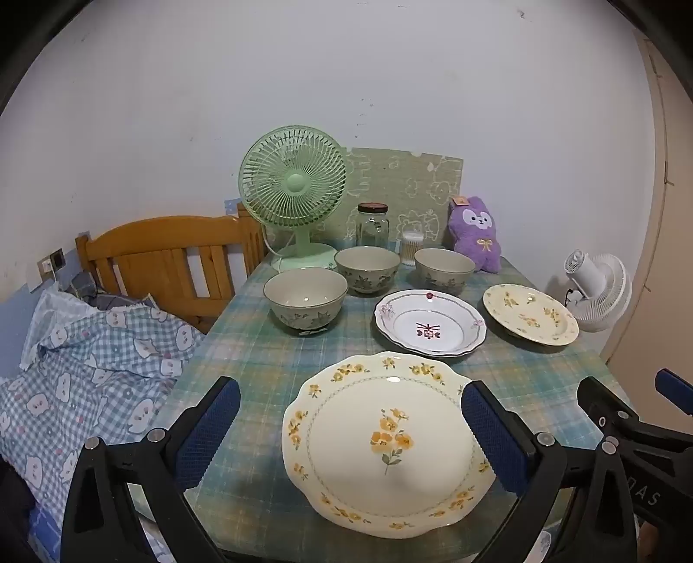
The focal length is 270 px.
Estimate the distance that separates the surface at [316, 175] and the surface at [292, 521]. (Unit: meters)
0.511 meters
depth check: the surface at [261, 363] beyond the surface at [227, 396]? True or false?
true
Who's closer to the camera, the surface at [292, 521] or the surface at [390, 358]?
the surface at [292, 521]
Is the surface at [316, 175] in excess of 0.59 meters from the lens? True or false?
false
